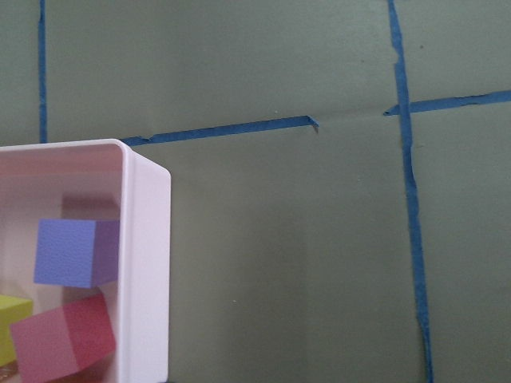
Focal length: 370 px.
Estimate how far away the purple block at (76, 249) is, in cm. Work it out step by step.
True size ≈ 6.1 cm
Edges: (76, 286), (77, 219)
Apparent size = √((77 − 76)² + (286 − 219)²) = 67 px
Distance = focal length × true size / apparent size = 370 × 6.1 / 67 = 33.7 cm
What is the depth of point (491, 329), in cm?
32.2
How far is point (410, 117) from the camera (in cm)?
34.9
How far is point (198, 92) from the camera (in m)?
0.40
